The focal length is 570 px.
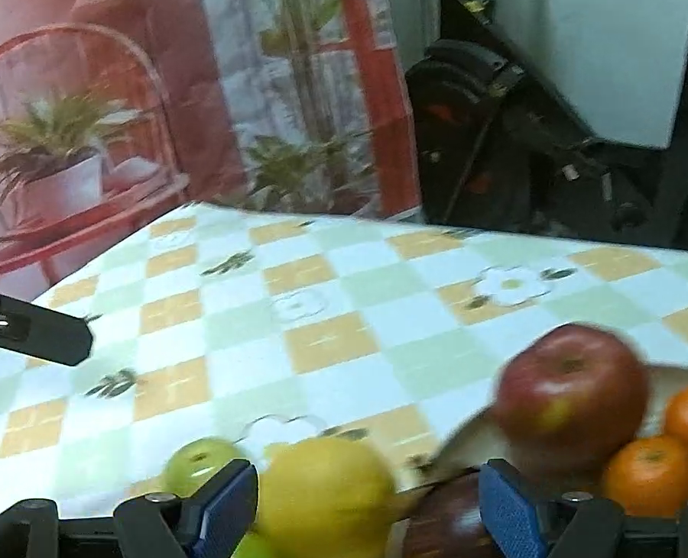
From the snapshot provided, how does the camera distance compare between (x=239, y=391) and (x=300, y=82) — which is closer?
(x=239, y=391)

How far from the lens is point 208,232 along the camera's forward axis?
1.958 ft

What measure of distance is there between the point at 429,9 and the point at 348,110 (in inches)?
22.00

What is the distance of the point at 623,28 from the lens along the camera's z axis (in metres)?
1.058

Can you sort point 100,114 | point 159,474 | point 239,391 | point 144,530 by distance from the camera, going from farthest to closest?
1. point 100,114
2. point 239,391
3. point 159,474
4. point 144,530

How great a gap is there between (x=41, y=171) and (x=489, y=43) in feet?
2.890

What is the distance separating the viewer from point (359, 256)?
18.61 inches

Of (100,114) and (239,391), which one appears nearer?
(239,391)

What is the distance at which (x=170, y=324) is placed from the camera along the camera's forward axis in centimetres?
43.4

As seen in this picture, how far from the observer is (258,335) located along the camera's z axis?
0.393 m

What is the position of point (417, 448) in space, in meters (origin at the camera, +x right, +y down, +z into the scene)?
(0.036, 0.083, 0.270)

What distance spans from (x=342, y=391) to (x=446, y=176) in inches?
41.60

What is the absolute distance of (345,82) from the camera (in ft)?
3.649

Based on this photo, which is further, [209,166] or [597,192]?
[209,166]

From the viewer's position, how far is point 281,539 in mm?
196

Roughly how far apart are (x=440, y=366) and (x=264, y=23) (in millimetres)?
881

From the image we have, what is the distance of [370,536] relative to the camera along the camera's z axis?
0.630 feet

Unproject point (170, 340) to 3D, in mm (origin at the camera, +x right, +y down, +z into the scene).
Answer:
(-129, 44, 411)

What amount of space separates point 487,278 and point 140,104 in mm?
762

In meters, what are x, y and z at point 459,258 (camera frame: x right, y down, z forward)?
(0.088, -0.017, 0.436)

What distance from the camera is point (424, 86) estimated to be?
125.3cm

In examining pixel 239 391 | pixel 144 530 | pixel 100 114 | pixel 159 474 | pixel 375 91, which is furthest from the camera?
pixel 375 91

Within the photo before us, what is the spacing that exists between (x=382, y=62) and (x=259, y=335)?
903mm
